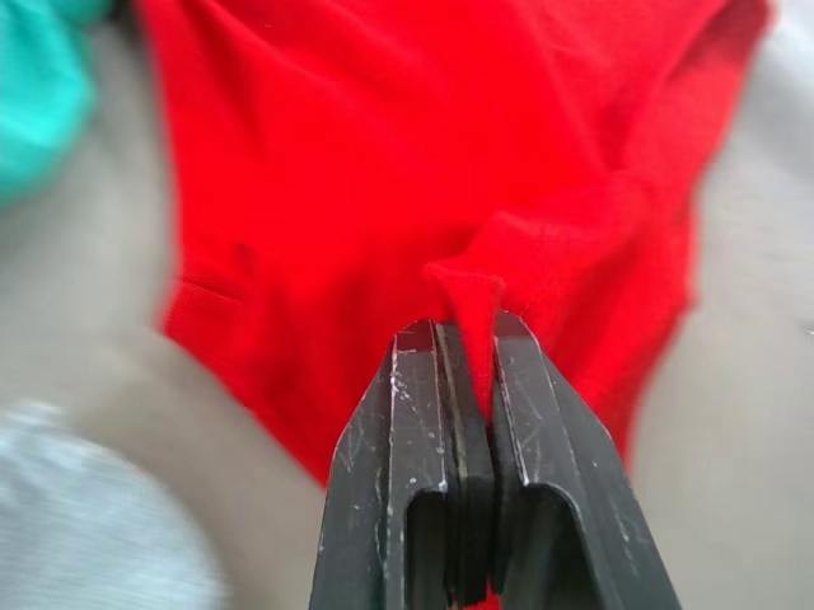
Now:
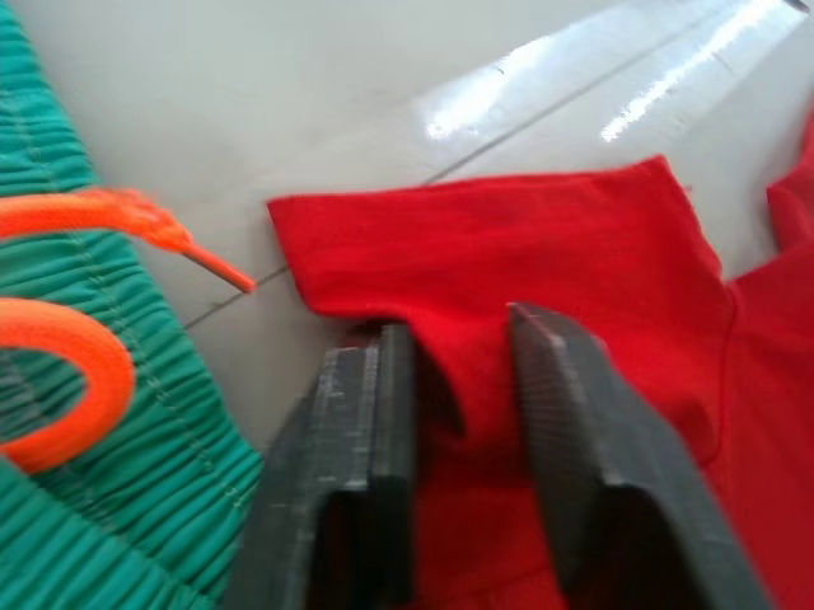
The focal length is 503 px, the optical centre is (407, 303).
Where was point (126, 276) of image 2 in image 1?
out of view
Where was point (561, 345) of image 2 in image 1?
moved
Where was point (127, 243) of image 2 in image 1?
out of view
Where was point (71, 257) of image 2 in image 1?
out of view
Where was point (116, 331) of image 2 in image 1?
out of view
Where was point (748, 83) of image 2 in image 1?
out of view
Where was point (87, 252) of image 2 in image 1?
out of view
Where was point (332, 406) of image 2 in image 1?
on the gripper
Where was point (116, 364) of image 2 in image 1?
out of view
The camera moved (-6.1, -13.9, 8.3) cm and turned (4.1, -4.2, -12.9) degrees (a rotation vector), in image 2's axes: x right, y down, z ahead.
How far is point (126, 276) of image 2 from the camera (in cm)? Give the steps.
In image 1: out of view, so can't triangulate
Estimated depth ≈ 8.3 cm
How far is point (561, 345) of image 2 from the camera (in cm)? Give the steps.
In image 1: it moved, so can't triangulate
Estimated depth ≈ 7.2 cm
